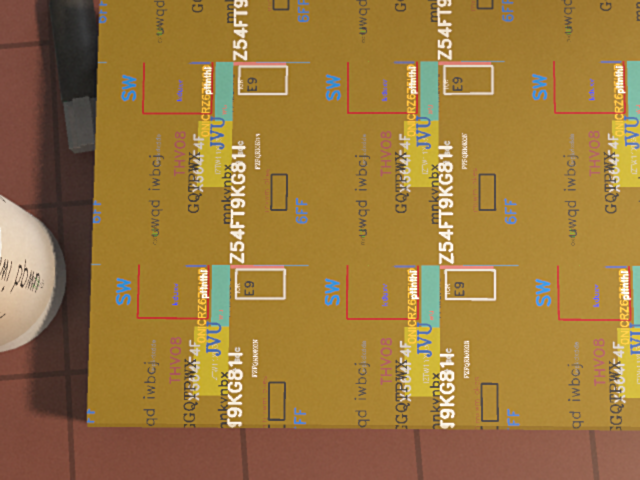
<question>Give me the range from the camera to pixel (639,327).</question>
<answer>approximately 35.6 centimetres</answer>
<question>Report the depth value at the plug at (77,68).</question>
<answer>approximately 39.4 centimetres</answer>
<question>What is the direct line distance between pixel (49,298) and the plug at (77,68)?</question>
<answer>approximately 7.0 centimetres</answer>
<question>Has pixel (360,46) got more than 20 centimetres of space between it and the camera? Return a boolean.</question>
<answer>true</answer>
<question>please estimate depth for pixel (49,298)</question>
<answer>approximately 38.3 centimetres</answer>
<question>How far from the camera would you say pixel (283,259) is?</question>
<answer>approximately 36.2 centimetres</answer>
